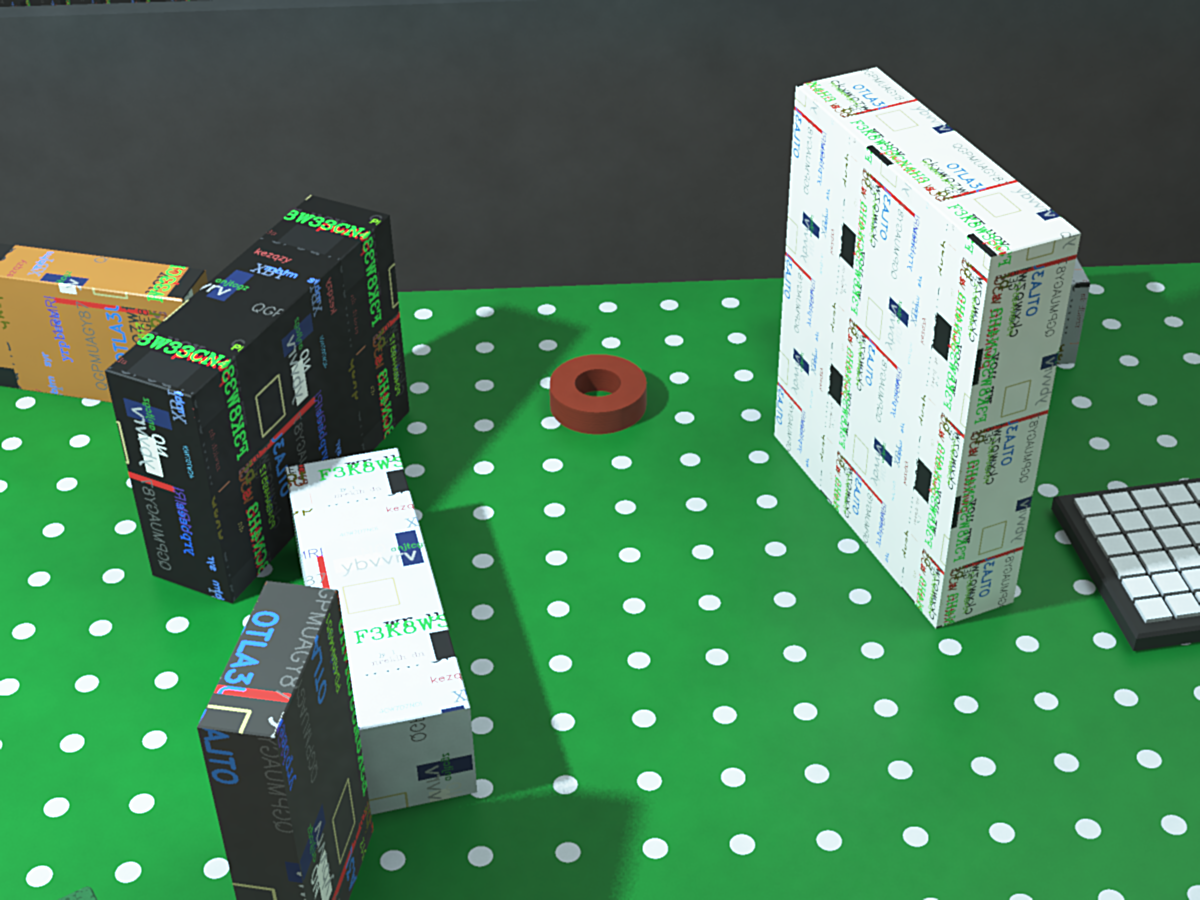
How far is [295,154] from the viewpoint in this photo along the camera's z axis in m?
1.530

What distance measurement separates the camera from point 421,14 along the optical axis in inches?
57.26

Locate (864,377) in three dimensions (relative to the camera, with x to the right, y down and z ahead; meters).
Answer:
(0.157, -0.043, 1.056)

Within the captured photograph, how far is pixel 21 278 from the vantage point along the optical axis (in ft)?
3.907

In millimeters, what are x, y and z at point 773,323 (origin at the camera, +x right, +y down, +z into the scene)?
(128, -93, 1307)

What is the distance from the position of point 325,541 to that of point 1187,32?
0.903 meters

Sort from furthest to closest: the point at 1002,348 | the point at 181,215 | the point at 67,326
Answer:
the point at 181,215
the point at 67,326
the point at 1002,348

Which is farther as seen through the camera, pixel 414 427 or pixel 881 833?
pixel 414 427

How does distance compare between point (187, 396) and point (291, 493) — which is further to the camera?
point (291, 493)

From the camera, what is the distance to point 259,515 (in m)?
1.083

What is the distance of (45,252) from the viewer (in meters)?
1.216

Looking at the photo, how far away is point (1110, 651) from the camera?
3.415 feet

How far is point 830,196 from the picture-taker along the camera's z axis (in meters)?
1.035

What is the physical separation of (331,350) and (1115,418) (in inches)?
20.96

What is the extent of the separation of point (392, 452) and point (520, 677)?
0.163 m

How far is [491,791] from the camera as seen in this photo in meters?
0.965

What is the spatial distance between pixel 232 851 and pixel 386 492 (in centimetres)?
28.9

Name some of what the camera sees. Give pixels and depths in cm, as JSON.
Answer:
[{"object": "box", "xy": [260, 392], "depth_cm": 104.6}]
